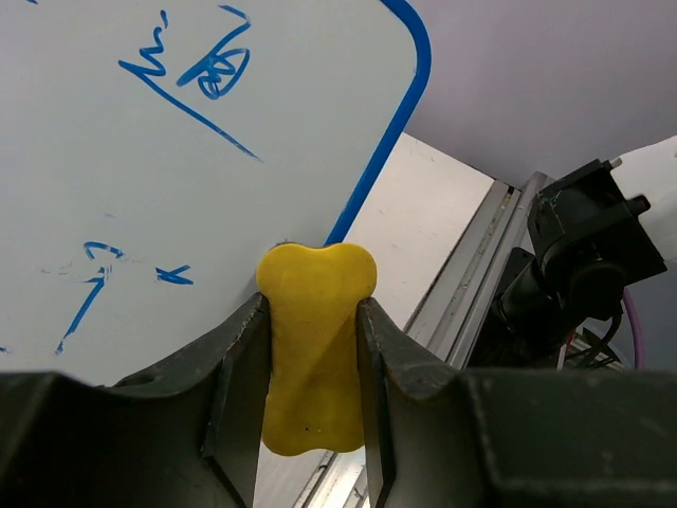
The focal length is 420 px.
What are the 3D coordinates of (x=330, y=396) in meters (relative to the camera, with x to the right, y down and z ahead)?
(0.000, 0.046, 0.137)

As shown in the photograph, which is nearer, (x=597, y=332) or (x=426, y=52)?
(x=426, y=52)

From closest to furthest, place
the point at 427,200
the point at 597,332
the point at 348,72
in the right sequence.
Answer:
the point at 348,72 → the point at 597,332 → the point at 427,200

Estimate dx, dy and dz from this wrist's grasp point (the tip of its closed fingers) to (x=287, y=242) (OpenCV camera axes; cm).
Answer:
(-1.0, -2.2, -0.2)

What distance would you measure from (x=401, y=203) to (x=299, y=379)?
0.36 m

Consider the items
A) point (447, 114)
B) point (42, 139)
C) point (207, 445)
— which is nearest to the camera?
point (207, 445)

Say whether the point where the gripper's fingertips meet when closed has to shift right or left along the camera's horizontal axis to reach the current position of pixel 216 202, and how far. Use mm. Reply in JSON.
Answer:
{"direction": "left", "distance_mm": 32}

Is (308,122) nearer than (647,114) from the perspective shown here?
Yes

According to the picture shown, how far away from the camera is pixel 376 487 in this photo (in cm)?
8.4

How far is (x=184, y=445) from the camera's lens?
0.06m

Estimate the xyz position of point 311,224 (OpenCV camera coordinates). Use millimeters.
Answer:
(-7, -12, 152)

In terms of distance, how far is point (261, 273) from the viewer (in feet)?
0.45

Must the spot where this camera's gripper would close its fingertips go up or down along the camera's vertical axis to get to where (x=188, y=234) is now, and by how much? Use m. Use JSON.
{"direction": "up", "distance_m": 0.024}

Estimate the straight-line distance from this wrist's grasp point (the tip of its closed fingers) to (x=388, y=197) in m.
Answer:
0.34

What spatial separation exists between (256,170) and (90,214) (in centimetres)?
5.3

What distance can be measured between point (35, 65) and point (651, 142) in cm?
61.7

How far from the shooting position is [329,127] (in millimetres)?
150

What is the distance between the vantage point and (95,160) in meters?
0.12

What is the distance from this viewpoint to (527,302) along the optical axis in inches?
13.61

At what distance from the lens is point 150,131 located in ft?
0.43

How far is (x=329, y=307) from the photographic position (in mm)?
136

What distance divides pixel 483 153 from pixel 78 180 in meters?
0.58

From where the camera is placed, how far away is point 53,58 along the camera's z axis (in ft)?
0.41

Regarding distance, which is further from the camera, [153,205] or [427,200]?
[427,200]

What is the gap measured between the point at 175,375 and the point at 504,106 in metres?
0.59

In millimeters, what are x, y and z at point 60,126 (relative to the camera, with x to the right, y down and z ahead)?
(-79, -39, 121)

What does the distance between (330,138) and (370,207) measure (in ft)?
1.00
